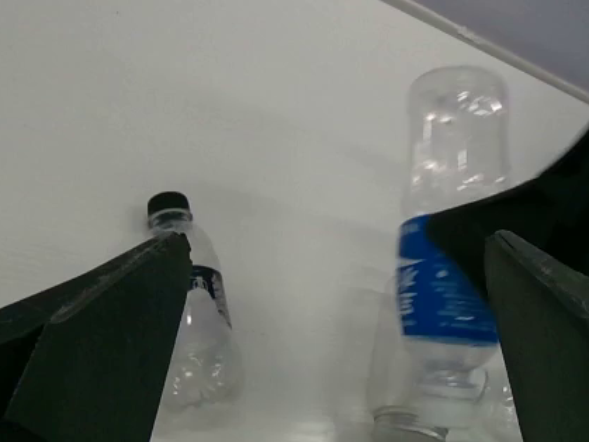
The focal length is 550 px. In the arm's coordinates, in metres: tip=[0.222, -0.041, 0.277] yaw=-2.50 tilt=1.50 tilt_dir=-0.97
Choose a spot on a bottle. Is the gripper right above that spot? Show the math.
Bottle: pixel (204, 370)
Spot straight below the gripper: (148, 420)
Error right in the picture ≈ 0.030 m
Error up in the picture ≈ 0.035 m
Picture right, in the arm's axes = (cos(yaw), sin(yaw)) = (cos(-2.50), sin(-2.50)) = (-0.801, -0.598)
Picture up, in the arm's axes = (-sin(yaw), cos(yaw)) = (0.598, -0.801)
Move = error right × picture right + error up × picture up = 0.030 × (-0.801, -0.598) + 0.035 × (0.598, -0.801) = (-0.003, -0.046) m
Target = tip + move = (0.222, -0.041) + (-0.003, -0.046) = (0.219, -0.087) m
Length of the move = √((-0.003)² + (-0.046)²) = 0.046 m
Lined up (within 0.02 m)? 0.046 ≥ 0.02, so no
